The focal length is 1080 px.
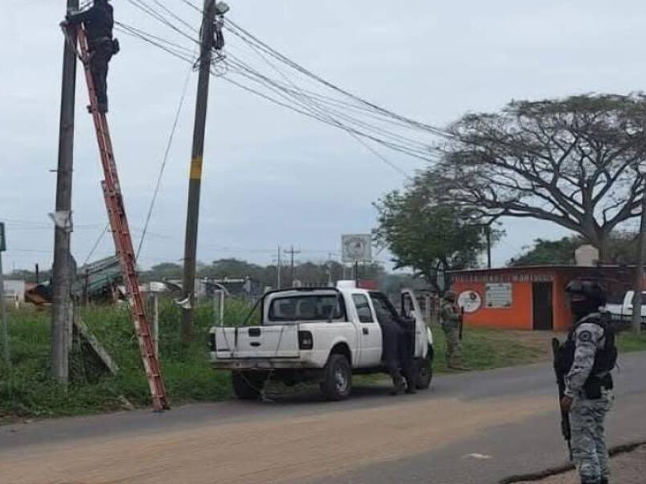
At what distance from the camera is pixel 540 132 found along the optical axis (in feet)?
150

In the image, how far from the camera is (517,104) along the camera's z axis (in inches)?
1834

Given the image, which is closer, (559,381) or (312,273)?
(559,381)

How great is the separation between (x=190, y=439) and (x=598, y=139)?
3649cm

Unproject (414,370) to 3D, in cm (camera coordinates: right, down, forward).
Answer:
(154, 216, 1819)

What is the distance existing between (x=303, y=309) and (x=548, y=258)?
53.4 metres

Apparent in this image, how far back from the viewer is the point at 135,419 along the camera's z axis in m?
14.1

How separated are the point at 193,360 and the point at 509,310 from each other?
89.4 feet

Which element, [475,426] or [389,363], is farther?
[389,363]

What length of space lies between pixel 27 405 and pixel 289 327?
157 inches

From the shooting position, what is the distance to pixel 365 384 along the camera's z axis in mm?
20056

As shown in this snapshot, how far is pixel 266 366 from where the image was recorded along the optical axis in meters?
16.2

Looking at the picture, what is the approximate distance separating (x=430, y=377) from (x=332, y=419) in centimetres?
548

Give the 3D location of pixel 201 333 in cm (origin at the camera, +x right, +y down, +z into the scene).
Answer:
(-242, 183, 2127)

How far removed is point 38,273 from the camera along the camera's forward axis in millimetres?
48842

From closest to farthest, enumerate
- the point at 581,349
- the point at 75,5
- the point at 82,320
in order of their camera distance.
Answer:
the point at 581,349 → the point at 75,5 → the point at 82,320

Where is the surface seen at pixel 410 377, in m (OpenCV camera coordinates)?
(1.45, 2.25, 17.93)

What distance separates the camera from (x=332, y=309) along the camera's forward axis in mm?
17244

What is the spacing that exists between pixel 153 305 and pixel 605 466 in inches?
433

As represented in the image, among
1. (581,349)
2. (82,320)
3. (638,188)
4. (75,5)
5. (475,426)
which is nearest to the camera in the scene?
(581,349)

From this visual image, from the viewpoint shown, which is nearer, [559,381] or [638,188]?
[559,381]

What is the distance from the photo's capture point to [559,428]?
1310cm

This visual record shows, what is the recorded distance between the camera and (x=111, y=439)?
11.8 metres
